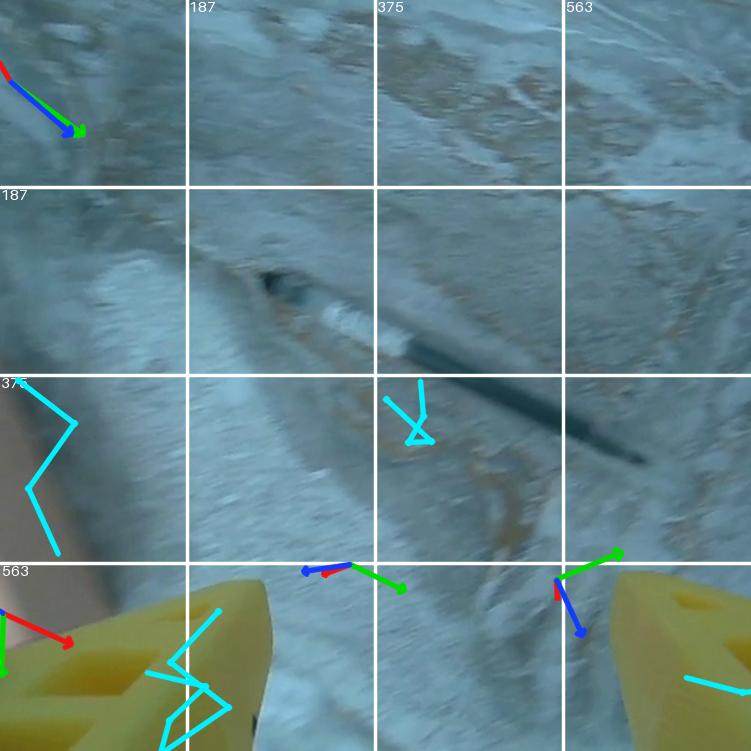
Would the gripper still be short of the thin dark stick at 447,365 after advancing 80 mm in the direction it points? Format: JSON {"value": true}
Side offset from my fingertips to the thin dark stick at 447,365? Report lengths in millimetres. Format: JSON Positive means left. {"left_mm": -4}
